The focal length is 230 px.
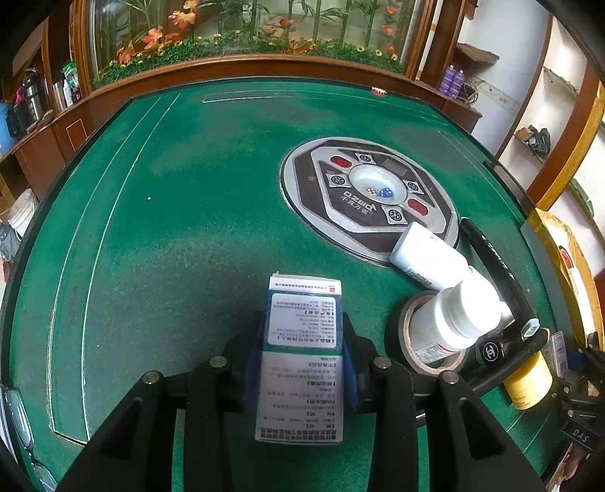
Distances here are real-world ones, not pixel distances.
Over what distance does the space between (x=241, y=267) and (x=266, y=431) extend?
95mm

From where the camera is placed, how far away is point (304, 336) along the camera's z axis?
3.66 inches

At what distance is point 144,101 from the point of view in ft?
1.042

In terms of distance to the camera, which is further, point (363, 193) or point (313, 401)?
point (363, 193)

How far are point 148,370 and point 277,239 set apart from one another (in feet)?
0.379

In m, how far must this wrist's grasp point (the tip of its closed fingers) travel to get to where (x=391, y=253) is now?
0.074

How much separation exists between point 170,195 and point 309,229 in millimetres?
118

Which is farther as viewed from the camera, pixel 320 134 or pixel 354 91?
pixel 354 91

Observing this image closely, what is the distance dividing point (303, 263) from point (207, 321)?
68 mm

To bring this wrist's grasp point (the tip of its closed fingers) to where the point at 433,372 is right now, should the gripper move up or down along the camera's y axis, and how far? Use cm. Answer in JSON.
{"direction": "down", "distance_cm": 2.7}

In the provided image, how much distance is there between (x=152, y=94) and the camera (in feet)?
1.103

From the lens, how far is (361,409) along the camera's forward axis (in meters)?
0.063

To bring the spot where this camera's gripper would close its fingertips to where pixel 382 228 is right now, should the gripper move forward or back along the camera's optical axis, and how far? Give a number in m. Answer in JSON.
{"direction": "forward", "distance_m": 0.042}

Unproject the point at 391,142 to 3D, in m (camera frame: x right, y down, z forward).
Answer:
(0.123, -0.151, 0.270)

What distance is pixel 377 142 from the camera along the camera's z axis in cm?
25.9

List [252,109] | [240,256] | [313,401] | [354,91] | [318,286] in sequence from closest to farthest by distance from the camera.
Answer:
[313,401], [318,286], [240,256], [252,109], [354,91]

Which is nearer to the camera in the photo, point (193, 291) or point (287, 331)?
point (287, 331)

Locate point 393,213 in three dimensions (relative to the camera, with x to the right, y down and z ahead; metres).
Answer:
(0.079, -0.035, 0.185)

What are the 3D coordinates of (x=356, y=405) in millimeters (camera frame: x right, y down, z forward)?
(19, 50, 63)

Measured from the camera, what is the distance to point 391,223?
7.01 inches

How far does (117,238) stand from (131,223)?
1.6 centimetres

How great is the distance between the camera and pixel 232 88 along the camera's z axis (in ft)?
1.107

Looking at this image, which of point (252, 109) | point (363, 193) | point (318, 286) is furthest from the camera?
point (252, 109)

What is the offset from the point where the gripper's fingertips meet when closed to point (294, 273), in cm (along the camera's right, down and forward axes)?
(-0.3, -2.3, 1.0)

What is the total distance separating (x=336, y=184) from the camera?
0.195 metres

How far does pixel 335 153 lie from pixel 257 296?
6.76 inches

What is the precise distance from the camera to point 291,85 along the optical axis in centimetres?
36.5
